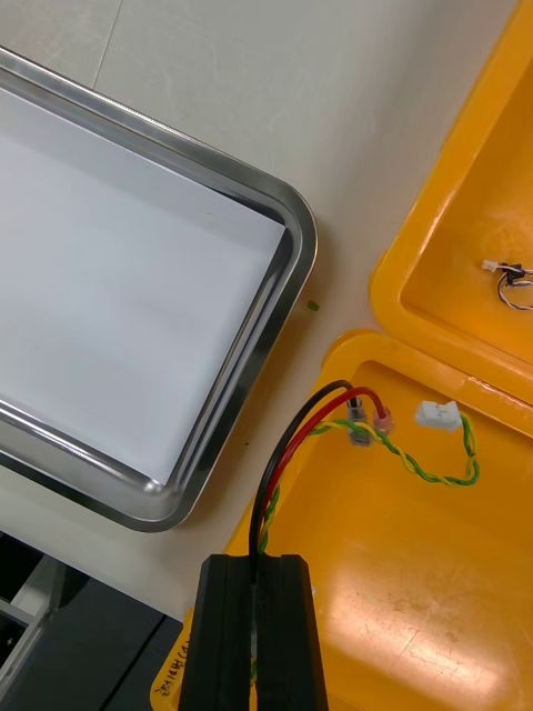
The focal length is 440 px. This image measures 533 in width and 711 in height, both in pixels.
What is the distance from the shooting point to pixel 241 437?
0.323 m

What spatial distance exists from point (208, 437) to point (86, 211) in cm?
17.5

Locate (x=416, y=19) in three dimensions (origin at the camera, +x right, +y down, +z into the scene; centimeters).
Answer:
(9.5, -19.9, 25.7)

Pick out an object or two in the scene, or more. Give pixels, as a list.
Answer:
- cable (359, 426)

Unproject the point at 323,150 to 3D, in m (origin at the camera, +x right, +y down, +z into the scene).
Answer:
(0.042, -0.130, 0.277)

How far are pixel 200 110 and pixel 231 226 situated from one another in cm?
7.6

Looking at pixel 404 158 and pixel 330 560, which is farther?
pixel 330 560

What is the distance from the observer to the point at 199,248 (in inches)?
11.55

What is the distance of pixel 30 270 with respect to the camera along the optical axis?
0.311 meters

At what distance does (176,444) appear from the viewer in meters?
0.326

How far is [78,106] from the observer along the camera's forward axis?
259 mm

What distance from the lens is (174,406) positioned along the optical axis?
12.59 inches

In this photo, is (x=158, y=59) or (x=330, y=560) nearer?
(x=158, y=59)

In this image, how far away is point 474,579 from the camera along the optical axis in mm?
321

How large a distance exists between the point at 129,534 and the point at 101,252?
22.2cm

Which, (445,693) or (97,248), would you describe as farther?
(445,693)

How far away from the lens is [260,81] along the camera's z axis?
273mm

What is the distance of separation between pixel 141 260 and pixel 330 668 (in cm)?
35.0
